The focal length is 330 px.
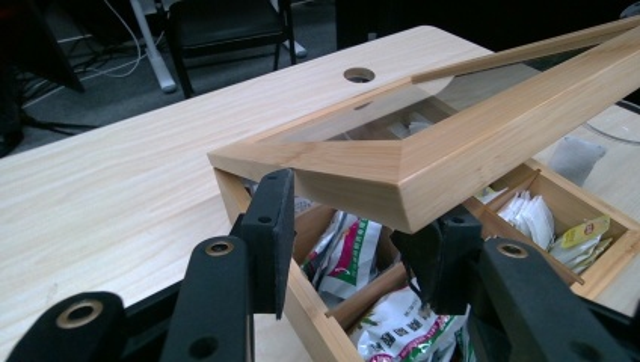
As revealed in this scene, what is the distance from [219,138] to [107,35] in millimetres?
2036

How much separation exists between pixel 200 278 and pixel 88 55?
7.724ft

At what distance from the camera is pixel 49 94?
1.596 metres

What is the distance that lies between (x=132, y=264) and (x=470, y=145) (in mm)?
298

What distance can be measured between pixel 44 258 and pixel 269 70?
1.624 metres

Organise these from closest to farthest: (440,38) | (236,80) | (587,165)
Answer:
(587,165), (440,38), (236,80)

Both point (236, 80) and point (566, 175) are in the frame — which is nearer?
point (566, 175)

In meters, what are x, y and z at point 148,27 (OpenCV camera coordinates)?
(-0.884, -0.792, 1.678)

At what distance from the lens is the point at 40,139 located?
1.363m

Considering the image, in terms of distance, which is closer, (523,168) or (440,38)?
(523,168)

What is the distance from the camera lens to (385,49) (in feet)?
1.904

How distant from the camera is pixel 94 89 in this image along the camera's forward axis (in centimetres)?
164.3

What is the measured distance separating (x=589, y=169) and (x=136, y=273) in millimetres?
428

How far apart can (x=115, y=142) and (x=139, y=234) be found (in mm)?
156

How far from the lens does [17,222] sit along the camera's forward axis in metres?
0.317

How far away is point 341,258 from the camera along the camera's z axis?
0.216 m

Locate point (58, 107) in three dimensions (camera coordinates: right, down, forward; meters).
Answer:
(-1.235, -0.346, 1.532)

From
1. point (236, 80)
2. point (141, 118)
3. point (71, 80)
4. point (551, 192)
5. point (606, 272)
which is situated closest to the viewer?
point (606, 272)

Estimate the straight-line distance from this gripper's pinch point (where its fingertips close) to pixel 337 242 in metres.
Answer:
0.112

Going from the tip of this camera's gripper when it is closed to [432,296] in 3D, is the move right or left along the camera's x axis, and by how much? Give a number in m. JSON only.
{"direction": "right", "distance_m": 0.018}

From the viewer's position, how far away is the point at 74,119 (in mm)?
1469

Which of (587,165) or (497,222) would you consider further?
(587,165)

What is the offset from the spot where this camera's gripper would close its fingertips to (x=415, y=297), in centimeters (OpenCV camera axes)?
(4.7, 6.1, 7.9)

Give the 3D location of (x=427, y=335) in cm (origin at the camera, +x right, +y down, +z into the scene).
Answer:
(5.6, 8.1, 17.0)

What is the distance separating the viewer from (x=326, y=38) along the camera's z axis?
2022 mm

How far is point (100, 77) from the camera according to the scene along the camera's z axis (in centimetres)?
172.6

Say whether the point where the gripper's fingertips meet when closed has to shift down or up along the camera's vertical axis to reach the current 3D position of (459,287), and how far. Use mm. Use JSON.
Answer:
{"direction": "down", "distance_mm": 18}
